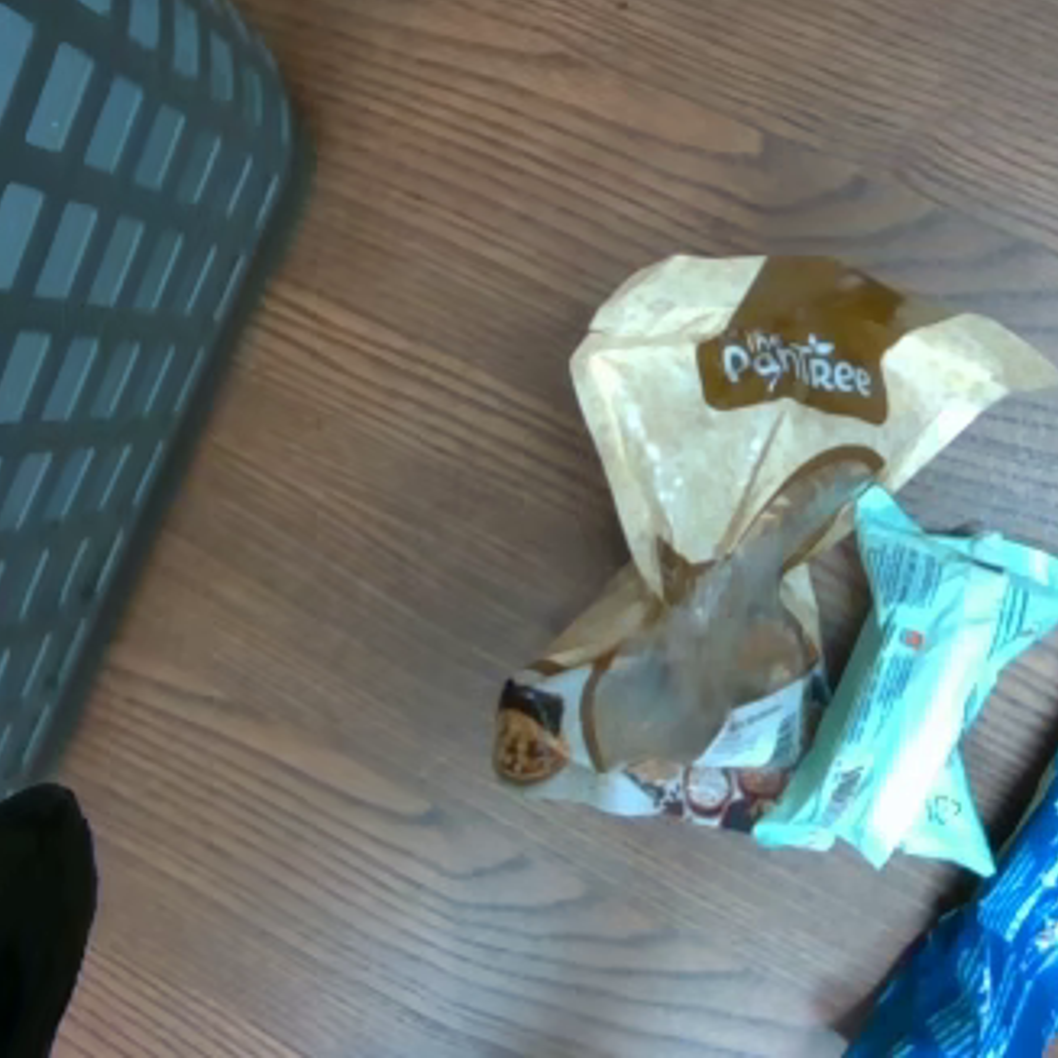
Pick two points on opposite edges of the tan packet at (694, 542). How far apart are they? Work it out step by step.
Real span ≈ 18.5 cm
Opposite edges: (529, 788), (873, 279)
Span in pixels = √((873 − 529)² + (788 − 279)²) = 614 px
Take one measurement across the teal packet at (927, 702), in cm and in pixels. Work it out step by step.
Real span ≈ 11.2 cm
Opposite edges: (876, 865), (980, 538)
Span in pixels = √((980 − 876)² + (865 − 538)²) = 343 px
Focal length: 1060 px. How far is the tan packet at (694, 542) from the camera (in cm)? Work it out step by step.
Depth = focal length × real span / span in pixels = 1060 × 18.5 / 614 = 31.9 cm
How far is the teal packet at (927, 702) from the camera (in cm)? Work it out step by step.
Depth = focal length × real span / span in pixels = 1060 × 11.2 / 343 = 34.6 cm
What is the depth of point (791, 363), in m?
0.32
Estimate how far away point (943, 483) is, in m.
0.38
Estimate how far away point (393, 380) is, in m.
0.41
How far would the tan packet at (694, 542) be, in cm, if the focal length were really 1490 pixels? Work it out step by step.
Depth = focal length × real span / span in pixels = 1490 × 18.5 / 614 = 44.9 cm
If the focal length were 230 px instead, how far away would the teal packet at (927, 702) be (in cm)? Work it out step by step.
Depth = focal length × real span / span in pixels = 230 × 11.2 / 343 = 7.5 cm
